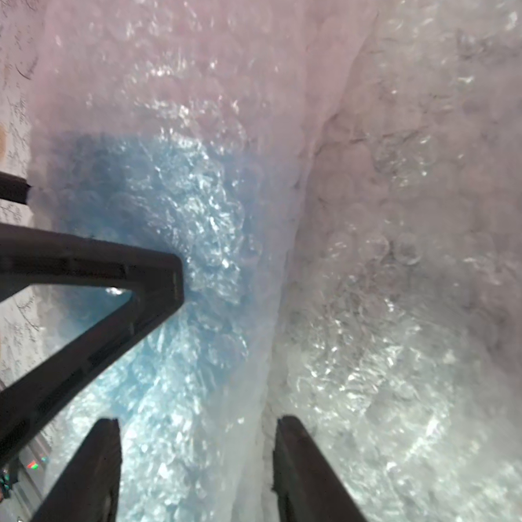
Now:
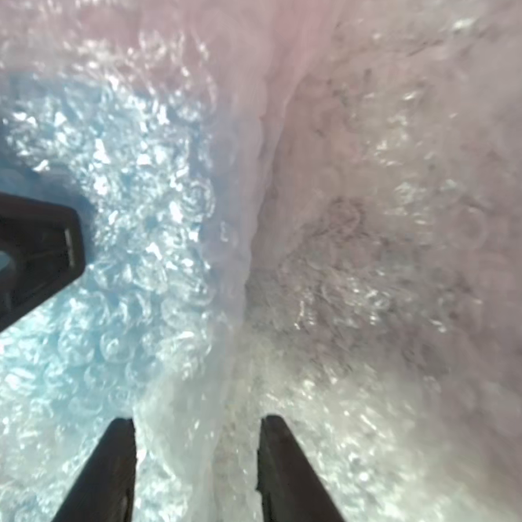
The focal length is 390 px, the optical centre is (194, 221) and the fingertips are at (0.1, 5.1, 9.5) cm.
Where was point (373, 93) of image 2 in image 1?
[392, 138]
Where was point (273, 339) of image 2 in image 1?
[312, 354]
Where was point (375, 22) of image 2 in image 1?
[391, 81]
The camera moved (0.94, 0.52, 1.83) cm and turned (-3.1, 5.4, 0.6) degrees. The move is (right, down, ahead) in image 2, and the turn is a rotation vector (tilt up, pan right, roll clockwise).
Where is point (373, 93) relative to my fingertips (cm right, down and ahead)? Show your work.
In image 1: (392, 138)
Lens distortion: small, but non-square pixels can throw off triangulation
Depth by eye ≈ 11.1 cm
Right of the camera ≈ 5.1 cm
Down from the camera ≈ -3.4 cm
From the fingertips = (right, down, depth) − fingertips = (5.1, -3.4, 11.1) − (0.1, 5.1, 9.5) = (5.0, -8.5, 1.6) cm
Between the fingers? no
